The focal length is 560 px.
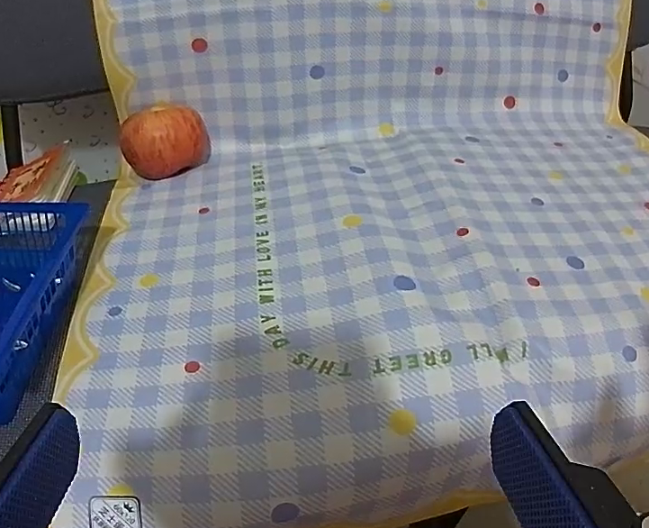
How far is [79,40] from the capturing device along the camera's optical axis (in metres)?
0.46

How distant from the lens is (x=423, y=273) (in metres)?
0.37

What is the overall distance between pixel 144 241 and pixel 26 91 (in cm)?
21.8

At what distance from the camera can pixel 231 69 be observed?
1.663 feet

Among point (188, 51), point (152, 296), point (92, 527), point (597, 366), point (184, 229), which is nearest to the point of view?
point (92, 527)

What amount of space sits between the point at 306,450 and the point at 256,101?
1.187 ft

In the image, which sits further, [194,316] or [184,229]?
[184,229]

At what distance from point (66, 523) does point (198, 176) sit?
1.110ft

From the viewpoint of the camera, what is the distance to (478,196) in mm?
448

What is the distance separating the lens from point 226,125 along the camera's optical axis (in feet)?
1.78

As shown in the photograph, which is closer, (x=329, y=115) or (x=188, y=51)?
(x=188, y=51)

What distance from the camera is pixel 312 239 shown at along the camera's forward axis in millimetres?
406

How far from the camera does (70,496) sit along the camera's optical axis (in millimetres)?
257

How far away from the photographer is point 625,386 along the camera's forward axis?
0.32 meters

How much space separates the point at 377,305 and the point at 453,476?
4.51 inches

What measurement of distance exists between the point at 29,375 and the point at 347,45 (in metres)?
0.41

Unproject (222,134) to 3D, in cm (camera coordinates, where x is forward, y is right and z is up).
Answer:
(54.6, -10.2, 13.1)

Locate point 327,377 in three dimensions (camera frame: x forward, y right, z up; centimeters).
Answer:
(31.0, 0.2, -6.4)

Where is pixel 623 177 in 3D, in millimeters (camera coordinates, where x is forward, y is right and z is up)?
(494, 300, 85)

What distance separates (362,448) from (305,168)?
0.912ft

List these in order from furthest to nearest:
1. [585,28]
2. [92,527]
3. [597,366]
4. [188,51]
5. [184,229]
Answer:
[585,28], [188,51], [184,229], [597,366], [92,527]

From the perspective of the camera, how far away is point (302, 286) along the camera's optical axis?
36.9 cm

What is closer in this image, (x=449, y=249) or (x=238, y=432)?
(x=238, y=432)
